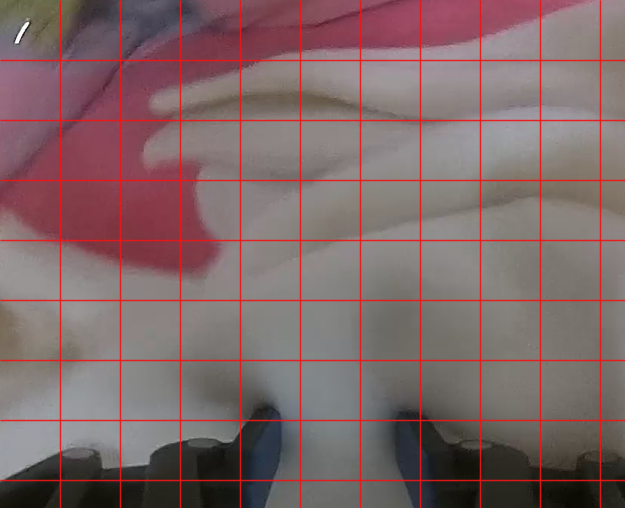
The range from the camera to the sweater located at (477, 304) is 12 cm.
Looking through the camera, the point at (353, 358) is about 13 cm away.
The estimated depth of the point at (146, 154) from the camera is 28 cm.
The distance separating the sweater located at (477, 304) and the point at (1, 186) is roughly 30 cm.
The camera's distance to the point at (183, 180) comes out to 25 cm.
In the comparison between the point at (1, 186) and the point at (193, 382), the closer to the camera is the point at (193, 382).
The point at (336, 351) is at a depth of 13 cm.
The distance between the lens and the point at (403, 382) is 13 cm.
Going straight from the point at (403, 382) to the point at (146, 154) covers 20 cm.
